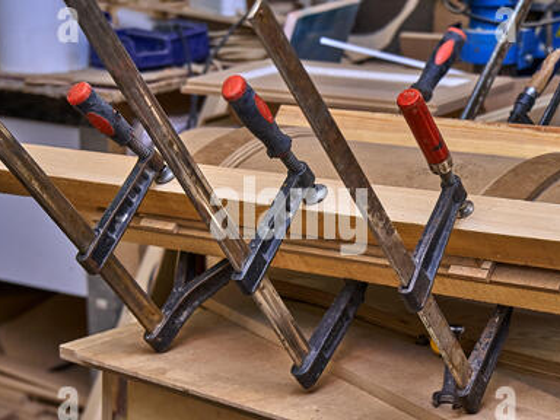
> Along the viewing direction, how far away is the spot at pixel (219,229)?
About 2.2 metres
> Estimate depth: the black clamp handle at (255,115).
About 2.1 metres
> What's the depth of the spot at pixel (317,381) in this frame?
About 2.4 metres
> Find out if the spot at pixel (499,384) is farther than 4.9 metres from the camera
No
> Depth to the spot at pixel (534,352), please.
About 2.5 metres
> Distance of the spot at pixel (499,384) relative to the black clamp handle at (255,115)?
About 0.6 metres
> What is the distance between the spot at pixel (317,381) and the spot at pixel (219,229), measured point to point?
About 0.3 metres
